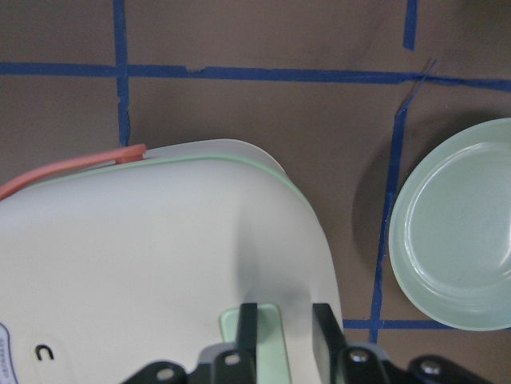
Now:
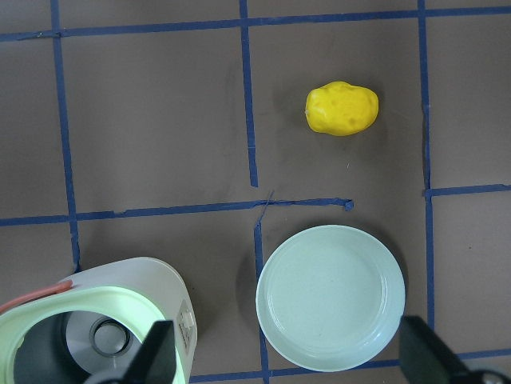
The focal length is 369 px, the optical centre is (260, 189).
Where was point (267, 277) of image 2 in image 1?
[412, 192]
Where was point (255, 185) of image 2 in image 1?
[410, 46]
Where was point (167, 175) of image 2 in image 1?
[274, 15]
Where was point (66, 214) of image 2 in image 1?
[112, 64]
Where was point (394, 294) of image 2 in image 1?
out of view
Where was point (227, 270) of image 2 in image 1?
[345, 176]
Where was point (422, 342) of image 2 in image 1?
on the gripper
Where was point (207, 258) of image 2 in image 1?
[320, 154]
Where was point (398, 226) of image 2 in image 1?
out of view
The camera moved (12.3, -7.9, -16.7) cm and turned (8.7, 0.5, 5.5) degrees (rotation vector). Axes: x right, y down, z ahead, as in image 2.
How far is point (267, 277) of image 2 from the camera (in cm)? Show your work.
In image 1: (412, 192)
Lens distortion: small
Without the rotation = (412, 192) rotated by (-8.7, -0.5, -5.5) degrees = (412, 234)
Parallax in x = 412 - 267 = 145 px
Pixels from centre = 412 - 260 = 152 px
Depth = (focal length × move right - pixels from centre × move ahead) / parallax = (369 × 12.3 - 152 × (-16.7)) / 145 = (4538.7 - (-2538.4)) / 145 = 7077.1 / 145 = 48.8 cm
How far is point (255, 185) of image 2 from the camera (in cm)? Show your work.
In image 1: (410, 46)
Lens distortion: small
Without the rotation = (410, 46) rotated by (-8.7, -0.5, -5.5) degrees = (388, 95)
Parallax in x = 388 - 255 = 133 px
Pixels from centre = 388 - 260 = 128 px
Depth = (focal length × move right - pixels from centre × move ahead) / parallax = (369 × 12.3 - 128 × (-16.7)) / 133 = (4538.7 - (-2137.6)) / 133 = 6676.3 / 133 = 50.2 cm
